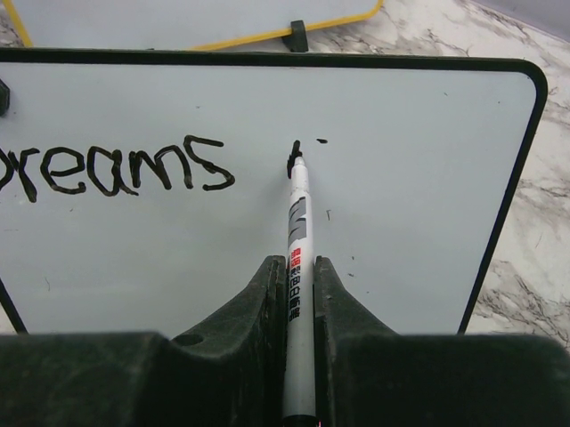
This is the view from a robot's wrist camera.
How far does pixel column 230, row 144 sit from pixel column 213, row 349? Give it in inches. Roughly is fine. That's roughly 5 inches.
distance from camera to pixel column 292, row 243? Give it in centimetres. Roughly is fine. About 15 centimetres.
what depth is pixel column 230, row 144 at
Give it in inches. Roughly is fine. Looks like 7 inches.
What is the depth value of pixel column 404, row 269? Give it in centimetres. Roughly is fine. 23 centimetres or so.
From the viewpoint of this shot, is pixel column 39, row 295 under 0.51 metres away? yes
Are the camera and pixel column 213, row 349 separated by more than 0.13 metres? no
